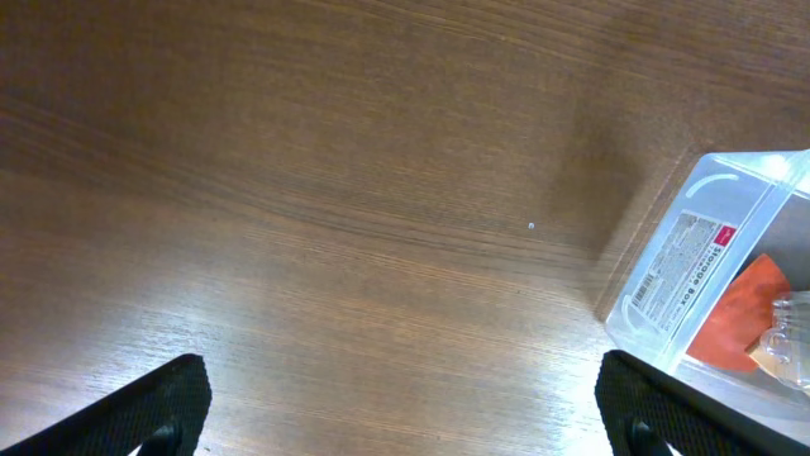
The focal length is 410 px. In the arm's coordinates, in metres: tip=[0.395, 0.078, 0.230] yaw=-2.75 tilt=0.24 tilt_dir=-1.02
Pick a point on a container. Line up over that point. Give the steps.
Container: pixel (735, 217)
Where the gripper would land: (417, 206)
Error right in the picture: about 0.193 m
Error up in the picture: about 0.010 m (measured in the arm's xy plane; from this camera angle, the point appears below the landing spot)
Picture right, in the arm's axes = (cos(yaw), sin(yaw)) = (cos(-2.75), sin(-2.75)) = (-0.924, -0.382)
Picture up, in the arm's axes = (-sin(yaw), cos(yaw)) = (0.382, -0.924)
Move = error right * picture right + error up * picture up = 0.193 * (-0.924, -0.382) + 0.010 * (0.382, -0.924) = (-0.175, -0.083) m
New position = tip + move = (0.395, 0.078) + (-0.175, -0.083) = (0.220, -0.005) m
Distance to move = sqrt((-0.175)^2 + (-0.083)^2) = 0.194 m
Lined up to begin with (within 0.02 m)? 0.194 >= 0.02, so no
